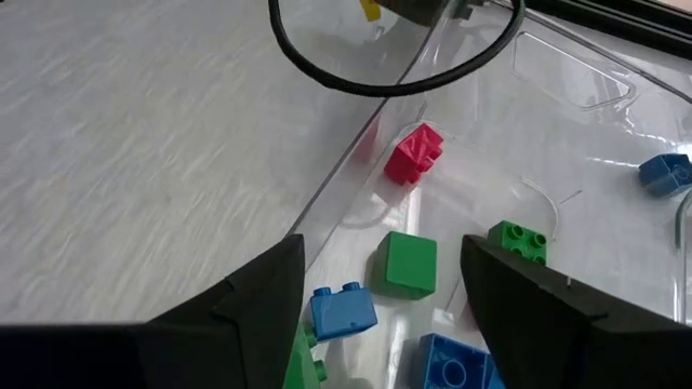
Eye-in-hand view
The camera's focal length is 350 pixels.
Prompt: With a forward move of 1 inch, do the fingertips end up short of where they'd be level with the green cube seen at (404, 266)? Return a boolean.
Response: true

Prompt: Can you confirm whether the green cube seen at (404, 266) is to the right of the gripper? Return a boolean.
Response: true

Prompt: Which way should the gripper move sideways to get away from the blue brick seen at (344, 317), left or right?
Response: right

